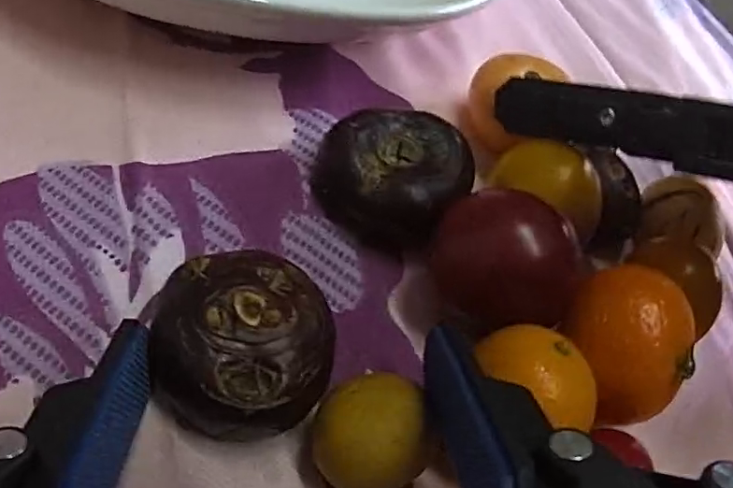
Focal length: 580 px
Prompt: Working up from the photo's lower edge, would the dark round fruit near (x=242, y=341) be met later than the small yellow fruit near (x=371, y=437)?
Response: yes

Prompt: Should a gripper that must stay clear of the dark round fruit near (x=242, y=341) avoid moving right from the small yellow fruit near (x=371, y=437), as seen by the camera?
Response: no

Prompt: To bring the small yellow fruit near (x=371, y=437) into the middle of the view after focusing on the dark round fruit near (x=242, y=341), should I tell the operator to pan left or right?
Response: right

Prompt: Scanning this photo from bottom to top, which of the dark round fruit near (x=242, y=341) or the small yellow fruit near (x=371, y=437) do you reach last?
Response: the dark round fruit

